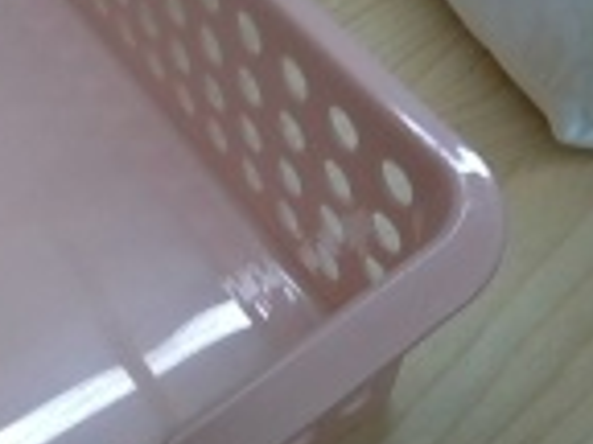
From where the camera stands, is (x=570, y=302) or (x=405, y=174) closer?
(x=405, y=174)

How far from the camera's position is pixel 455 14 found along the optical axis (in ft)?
0.896

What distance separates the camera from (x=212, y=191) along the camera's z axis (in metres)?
0.238

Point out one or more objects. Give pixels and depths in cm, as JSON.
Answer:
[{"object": "basket", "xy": [376, 182], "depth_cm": 16.4}]

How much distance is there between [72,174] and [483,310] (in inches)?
4.50

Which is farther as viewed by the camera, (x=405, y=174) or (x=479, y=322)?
(x=479, y=322)

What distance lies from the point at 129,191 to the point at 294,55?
0.289 ft

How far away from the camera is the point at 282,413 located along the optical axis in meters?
0.122

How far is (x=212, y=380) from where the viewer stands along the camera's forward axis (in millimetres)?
210

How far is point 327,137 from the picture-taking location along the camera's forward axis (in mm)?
172

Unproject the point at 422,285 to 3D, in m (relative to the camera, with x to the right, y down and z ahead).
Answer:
(0.018, 0.009, 0.132)

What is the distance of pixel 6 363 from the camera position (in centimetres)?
21.4

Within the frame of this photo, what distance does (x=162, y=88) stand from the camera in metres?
0.239

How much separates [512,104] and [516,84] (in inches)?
0.78

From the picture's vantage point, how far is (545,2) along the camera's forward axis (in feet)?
0.686

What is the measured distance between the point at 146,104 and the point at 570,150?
0.117m

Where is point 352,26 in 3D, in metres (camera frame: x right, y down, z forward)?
(0.016, -0.059, 0.272)

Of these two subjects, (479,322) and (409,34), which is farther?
(409,34)
